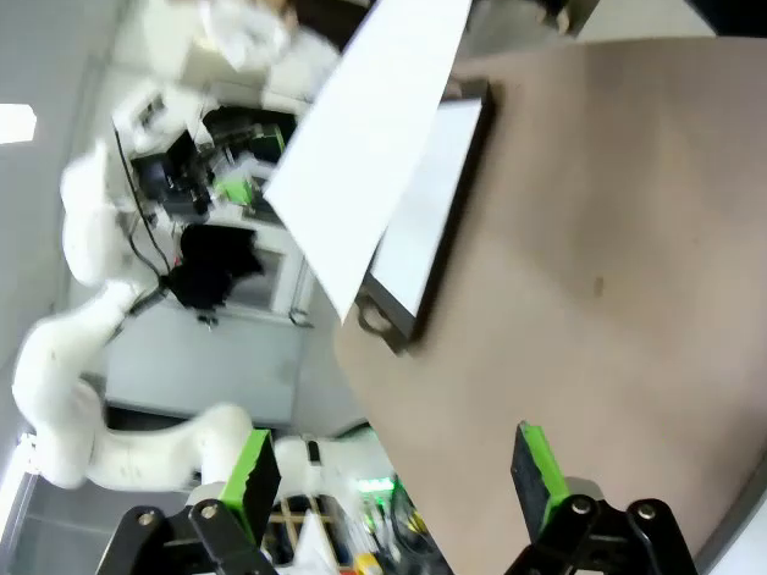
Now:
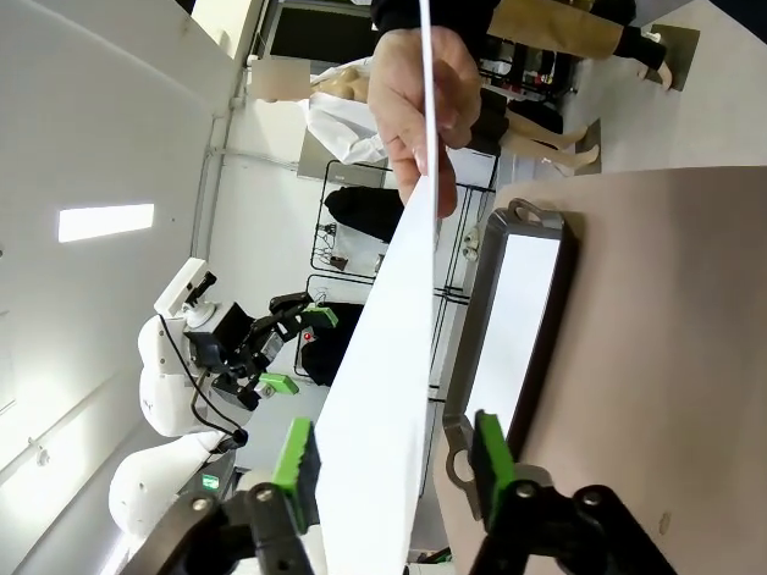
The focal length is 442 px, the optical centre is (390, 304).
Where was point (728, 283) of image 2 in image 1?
[632, 111]
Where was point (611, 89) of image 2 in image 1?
[506, 29]
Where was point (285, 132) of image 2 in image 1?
[168, 46]
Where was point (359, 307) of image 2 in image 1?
[228, 226]
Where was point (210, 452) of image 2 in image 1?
[125, 313]
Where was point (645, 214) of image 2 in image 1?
[561, 76]
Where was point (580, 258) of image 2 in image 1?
[497, 118]
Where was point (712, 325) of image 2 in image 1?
[620, 139]
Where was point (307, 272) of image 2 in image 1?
hidden
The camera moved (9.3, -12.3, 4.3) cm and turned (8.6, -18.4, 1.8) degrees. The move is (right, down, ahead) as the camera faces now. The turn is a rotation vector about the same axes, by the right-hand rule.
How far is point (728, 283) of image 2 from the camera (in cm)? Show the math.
Same point in image 1: (632, 111)
Lens distortion: too large to triangulate
Depth ≈ 22.2 cm
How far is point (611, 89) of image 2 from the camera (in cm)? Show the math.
Same point in image 1: (506, 29)
Lens distortion: too large to triangulate
Depth ≈ 186.7 cm
